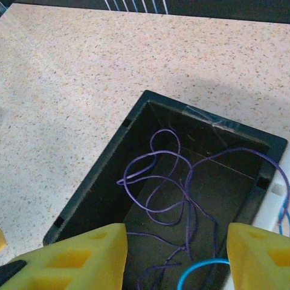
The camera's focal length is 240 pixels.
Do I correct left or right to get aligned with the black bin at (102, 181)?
left
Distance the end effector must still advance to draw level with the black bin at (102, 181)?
8.9 cm
